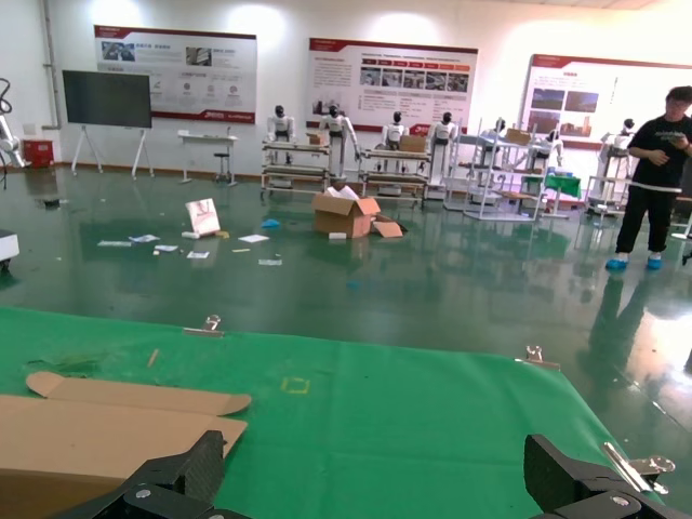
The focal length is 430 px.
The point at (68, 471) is 0.05 metres above the tabletop.
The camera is 0.36 metres above the tabletop.
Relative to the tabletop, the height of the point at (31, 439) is 0.04 metres.
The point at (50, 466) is 0.05 metres above the tabletop.
